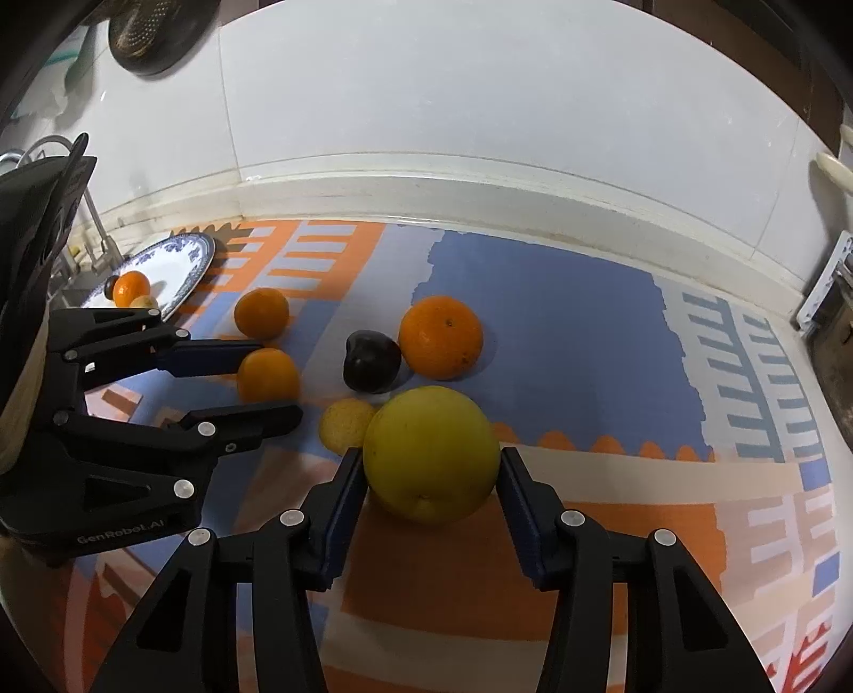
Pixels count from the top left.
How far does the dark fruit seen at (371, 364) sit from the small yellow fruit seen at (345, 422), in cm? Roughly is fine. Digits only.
3

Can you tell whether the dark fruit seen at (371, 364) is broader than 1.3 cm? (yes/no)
yes

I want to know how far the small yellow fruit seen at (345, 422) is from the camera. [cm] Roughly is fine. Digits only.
12

